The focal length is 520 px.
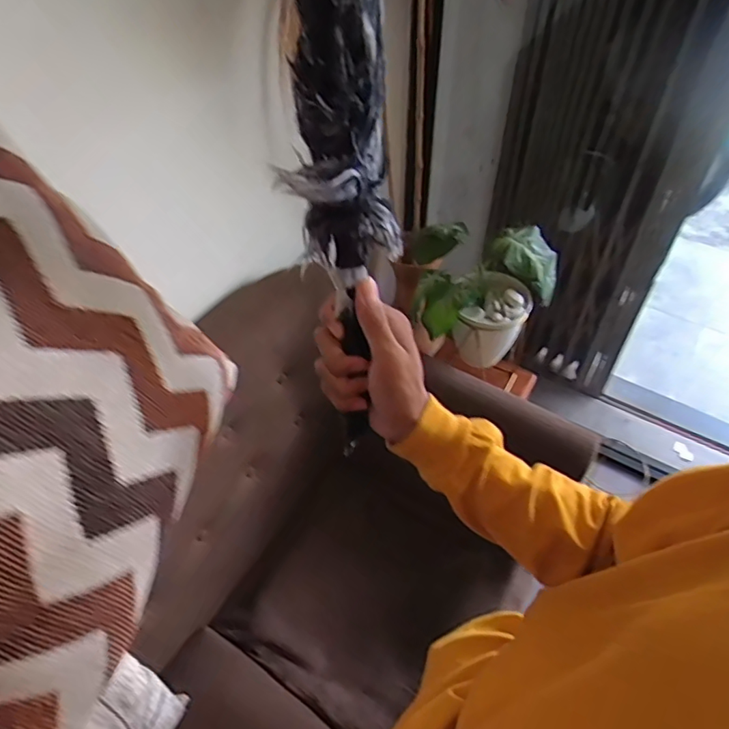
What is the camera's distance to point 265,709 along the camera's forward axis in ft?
3.13

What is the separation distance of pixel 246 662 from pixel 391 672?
28.1 cm

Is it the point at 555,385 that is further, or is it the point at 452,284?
the point at 555,385

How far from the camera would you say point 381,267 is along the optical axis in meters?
1.47

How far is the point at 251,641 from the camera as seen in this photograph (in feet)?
3.40

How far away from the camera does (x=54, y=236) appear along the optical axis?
0.31 metres

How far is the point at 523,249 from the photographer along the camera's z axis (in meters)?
0.99

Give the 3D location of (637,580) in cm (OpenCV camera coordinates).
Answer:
(16.9, 13.4, 32.4)

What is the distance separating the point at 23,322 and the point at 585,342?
5.868ft

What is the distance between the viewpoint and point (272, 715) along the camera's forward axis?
950 mm

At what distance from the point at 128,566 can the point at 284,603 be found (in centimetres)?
87.2

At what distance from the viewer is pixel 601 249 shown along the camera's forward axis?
1429 millimetres

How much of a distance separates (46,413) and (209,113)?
81.0 centimetres

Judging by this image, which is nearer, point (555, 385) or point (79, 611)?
point (79, 611)

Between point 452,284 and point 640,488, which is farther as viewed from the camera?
point 640,488

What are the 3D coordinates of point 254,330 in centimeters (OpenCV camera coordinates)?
(-22.0, -6.7, 104.1)

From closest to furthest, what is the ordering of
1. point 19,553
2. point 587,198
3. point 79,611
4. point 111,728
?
1. point 19,553
2. point 79,611
3. point 111,728
4. point 587,198

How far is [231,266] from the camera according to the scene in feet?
3.70

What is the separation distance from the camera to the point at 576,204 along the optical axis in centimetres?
136.3

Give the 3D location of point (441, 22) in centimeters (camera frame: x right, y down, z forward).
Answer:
(18.3, -81.4, 124.3)

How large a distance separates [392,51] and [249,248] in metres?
0.58

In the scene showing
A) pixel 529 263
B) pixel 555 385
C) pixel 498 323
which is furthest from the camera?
pixel 555 385

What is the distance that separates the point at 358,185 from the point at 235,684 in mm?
990
